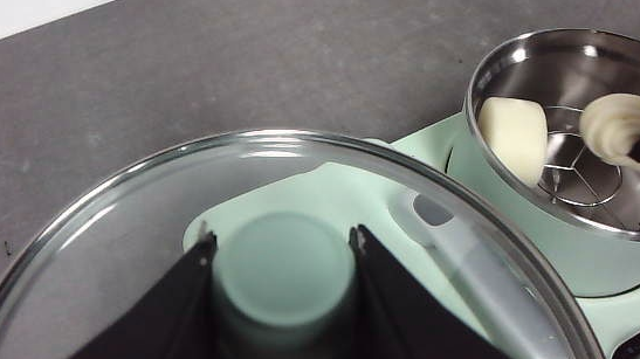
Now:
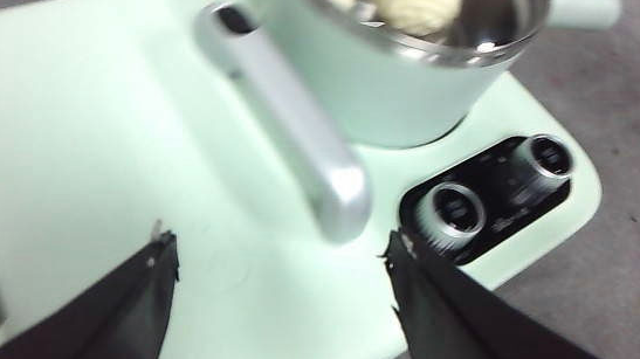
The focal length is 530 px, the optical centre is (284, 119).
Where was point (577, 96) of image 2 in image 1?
out of view
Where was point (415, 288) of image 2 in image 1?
on the gripper
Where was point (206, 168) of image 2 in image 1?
hidden
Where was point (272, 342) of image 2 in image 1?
out of view
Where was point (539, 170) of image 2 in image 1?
out of view
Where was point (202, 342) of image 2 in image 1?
out of view
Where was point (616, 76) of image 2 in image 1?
out of view
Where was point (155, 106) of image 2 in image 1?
hidden
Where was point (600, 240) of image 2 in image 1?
out of view
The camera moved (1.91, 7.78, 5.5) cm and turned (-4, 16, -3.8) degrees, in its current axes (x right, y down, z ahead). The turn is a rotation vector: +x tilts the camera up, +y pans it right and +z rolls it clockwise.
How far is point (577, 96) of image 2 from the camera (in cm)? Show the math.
Same point in image 1: out of view, so can't triangulate
Estimated depth ~ 47.9 cm
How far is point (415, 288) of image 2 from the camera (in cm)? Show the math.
Same point in image 1: it moves with the camera, so can't triangulate
Estimated depth ~ 10.1 cm
